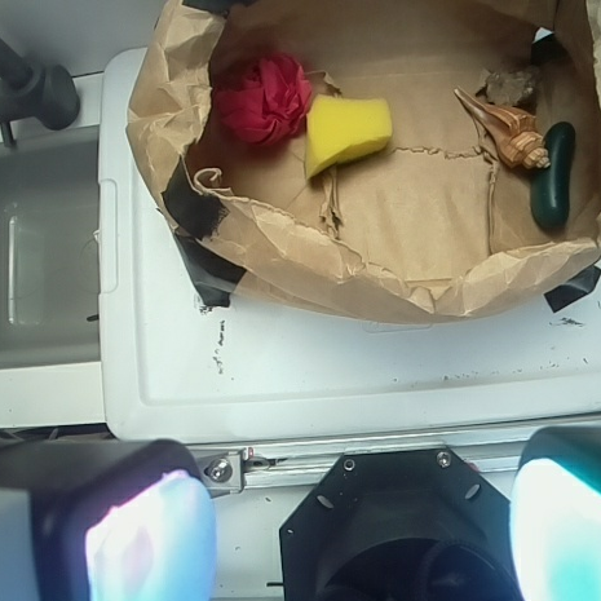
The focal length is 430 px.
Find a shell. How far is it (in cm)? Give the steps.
Pixel: (511, 126)
Endpoints: (490, 136), (525, 111)
Apparent size = sqrt((525 - 490)^2 + (136 - 111)^2) = 43 px
True size: about 2.7 cm
Depth = focal length * true size / apparent size = 430 * 2.7 / 43 = 27.0 cm
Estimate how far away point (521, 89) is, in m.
0.27
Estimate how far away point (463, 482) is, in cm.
26.0
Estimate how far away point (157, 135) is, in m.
0.18
